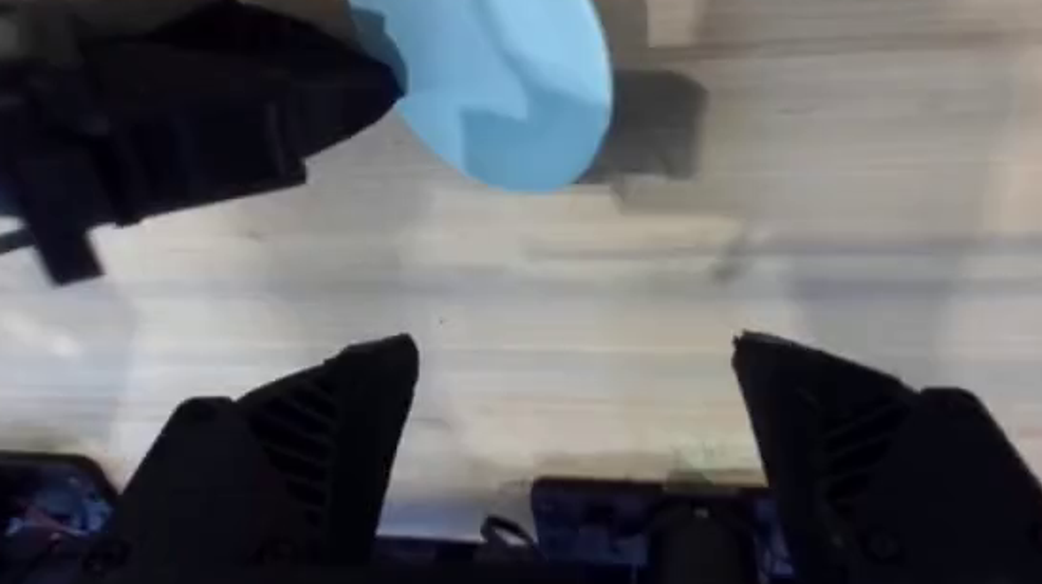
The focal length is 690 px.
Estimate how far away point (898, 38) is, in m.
0.250
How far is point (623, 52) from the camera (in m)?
0.265
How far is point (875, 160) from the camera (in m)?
0.277
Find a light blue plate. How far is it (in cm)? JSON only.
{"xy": [484, 36], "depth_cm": 26.1}
